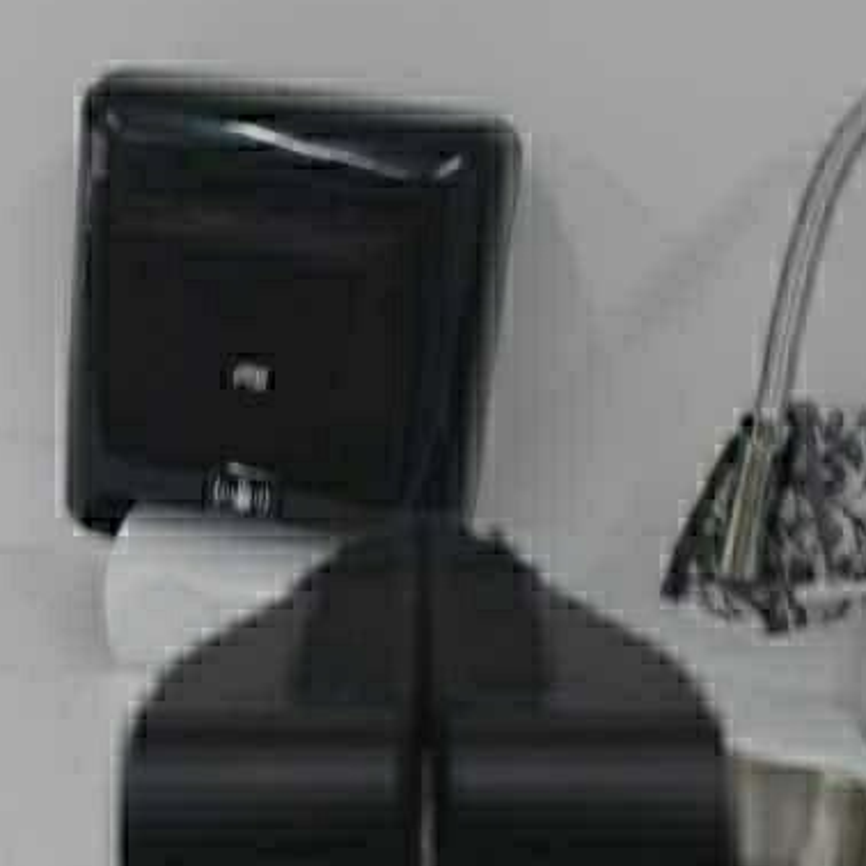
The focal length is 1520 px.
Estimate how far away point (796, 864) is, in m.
1.125
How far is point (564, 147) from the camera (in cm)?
112.0
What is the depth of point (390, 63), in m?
1.121
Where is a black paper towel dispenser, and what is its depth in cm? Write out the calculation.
Location: (294, 250)
Opposite edges: (282, 515), (303, 92)
Span in pixels = √((303 - 282)² + (515 - 92)²) = 424 px
True span ≈ 28.8 cm
Depth = focal length · true span / span in pixels = 1520 · 28.8 / 424 = 103.2 cm
